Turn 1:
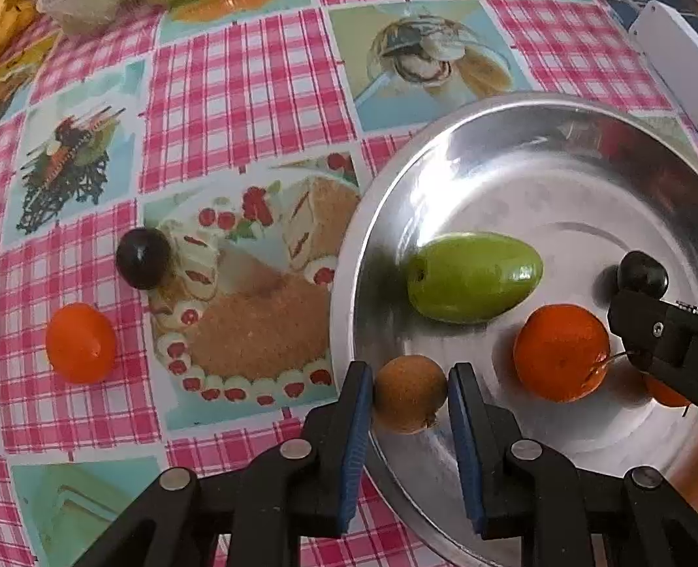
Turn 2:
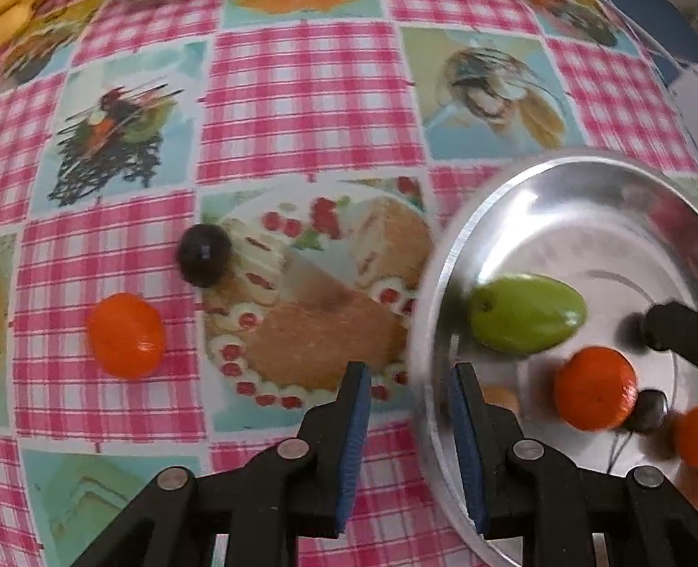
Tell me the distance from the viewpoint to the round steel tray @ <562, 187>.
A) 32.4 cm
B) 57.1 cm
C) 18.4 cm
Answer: C) 18.4 cm
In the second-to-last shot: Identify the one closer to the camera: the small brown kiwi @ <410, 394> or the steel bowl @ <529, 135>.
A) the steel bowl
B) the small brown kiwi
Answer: B) the small brown kiwi
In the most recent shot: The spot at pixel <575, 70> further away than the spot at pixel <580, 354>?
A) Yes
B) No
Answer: A) Yes
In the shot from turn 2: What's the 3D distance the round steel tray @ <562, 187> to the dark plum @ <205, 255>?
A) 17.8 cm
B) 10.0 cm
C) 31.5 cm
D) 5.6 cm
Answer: A) 17.8 cm
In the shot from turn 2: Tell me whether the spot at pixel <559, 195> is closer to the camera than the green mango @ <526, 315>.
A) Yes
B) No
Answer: B) No
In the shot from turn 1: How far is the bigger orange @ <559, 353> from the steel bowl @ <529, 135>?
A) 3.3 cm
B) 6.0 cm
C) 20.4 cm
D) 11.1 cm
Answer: D) 11.1 cm
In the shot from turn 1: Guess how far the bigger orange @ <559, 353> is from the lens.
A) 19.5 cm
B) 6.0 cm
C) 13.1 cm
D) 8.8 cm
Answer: C) 13.1 cm
